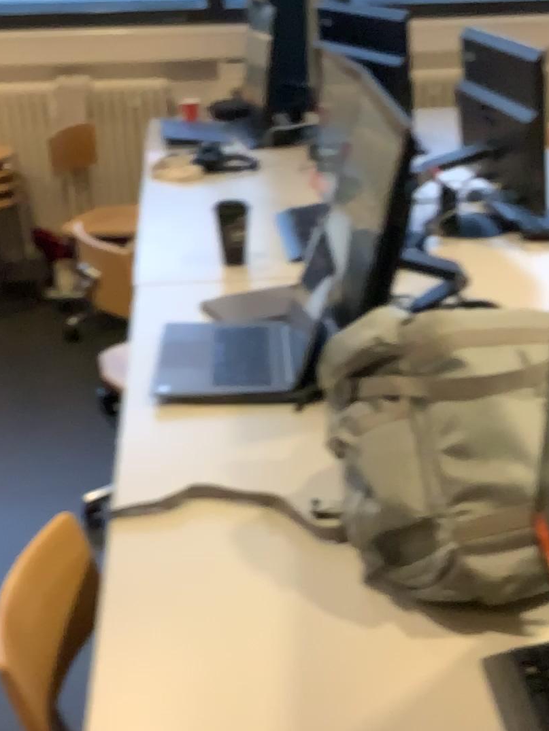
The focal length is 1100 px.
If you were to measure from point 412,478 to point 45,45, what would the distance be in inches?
151

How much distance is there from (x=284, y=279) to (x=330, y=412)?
3.87 feet

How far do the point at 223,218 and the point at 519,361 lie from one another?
144cm

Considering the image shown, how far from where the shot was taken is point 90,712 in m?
1.17

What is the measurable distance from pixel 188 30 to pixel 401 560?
3876 mm

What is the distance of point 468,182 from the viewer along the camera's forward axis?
323 centimetres

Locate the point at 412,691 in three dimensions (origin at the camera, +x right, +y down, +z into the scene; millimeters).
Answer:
(148, 353, 1163)

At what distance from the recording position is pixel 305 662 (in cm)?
122

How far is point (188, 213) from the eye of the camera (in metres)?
2.97

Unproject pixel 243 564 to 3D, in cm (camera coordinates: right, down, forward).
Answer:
(-4, 26, 142)

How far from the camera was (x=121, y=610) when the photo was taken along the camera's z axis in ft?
4.36

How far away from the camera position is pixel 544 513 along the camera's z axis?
128 cm

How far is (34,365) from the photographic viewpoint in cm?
410

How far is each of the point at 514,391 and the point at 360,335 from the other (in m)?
0.21

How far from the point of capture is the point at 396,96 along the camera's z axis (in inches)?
156

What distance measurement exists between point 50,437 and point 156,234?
95 cm

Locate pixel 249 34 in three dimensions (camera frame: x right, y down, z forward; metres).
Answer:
(-0.10, -1.40, 4.73)

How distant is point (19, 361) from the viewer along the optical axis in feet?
13.6
